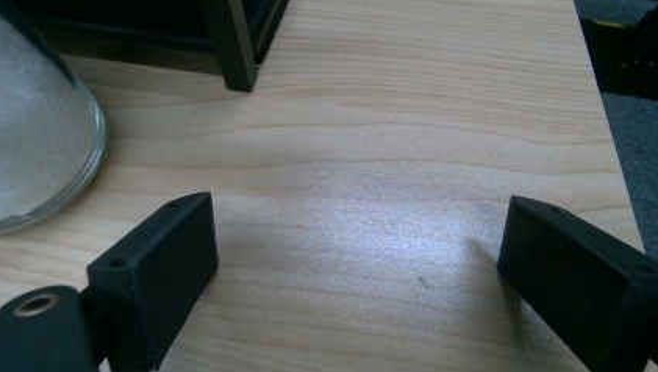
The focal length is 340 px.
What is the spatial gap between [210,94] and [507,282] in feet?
0.28

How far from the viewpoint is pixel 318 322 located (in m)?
0.07

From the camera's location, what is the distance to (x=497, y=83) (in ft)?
0.29

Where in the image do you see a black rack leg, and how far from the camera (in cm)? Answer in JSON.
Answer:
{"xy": [230, 46], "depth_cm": 7.8}

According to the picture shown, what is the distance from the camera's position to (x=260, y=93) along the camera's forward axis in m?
0.09

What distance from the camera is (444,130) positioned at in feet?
0.28

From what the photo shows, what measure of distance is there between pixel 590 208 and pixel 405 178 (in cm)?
4.0

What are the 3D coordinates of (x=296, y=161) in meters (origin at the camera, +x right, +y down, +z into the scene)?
(-0.008, -0.006, 0.082)

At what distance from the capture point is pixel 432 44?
0.316 ft

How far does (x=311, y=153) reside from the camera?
82 millimetres

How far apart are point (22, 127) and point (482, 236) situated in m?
0.09

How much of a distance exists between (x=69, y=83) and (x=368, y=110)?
6.5 centimetres

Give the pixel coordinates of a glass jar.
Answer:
(36, 132)

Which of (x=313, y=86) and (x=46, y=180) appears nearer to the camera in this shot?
(x=46, y=180)

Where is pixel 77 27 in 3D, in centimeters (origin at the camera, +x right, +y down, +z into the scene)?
(-6.4, -4.1, 8.6)

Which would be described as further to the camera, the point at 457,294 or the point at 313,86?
the point at 313,86

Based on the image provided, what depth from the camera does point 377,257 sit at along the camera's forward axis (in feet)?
0.23

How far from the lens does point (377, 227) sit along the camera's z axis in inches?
2.91
